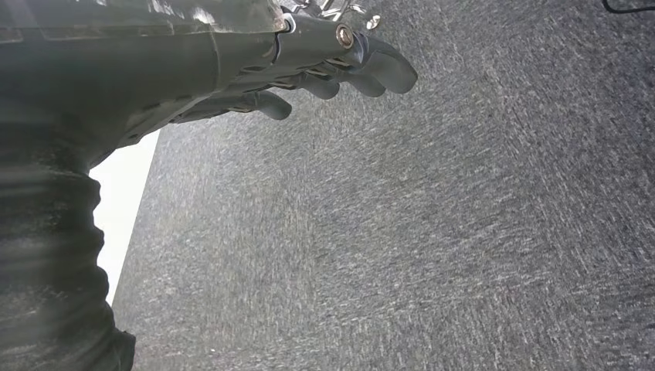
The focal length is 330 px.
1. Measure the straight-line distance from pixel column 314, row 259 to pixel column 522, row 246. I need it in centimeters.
45.1 cm
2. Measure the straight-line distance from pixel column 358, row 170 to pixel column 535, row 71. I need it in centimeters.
40.9 cm
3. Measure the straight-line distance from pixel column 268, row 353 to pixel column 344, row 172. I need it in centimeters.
48.1 cm
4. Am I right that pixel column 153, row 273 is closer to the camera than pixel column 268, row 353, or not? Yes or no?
no
